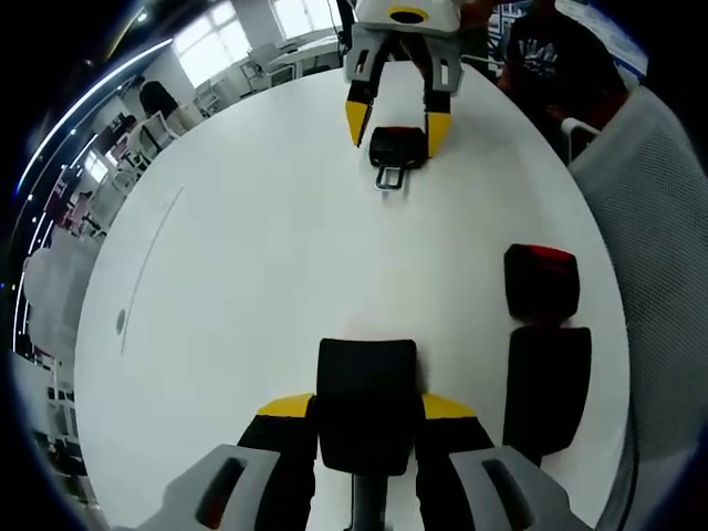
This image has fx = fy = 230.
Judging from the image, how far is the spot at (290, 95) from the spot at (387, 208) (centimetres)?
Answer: 45.3 cm
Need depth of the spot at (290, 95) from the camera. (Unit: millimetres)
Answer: 389 mm
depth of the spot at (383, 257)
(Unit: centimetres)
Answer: 17.1 cm
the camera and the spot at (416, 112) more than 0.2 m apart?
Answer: Yep
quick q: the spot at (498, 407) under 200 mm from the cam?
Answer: Yep
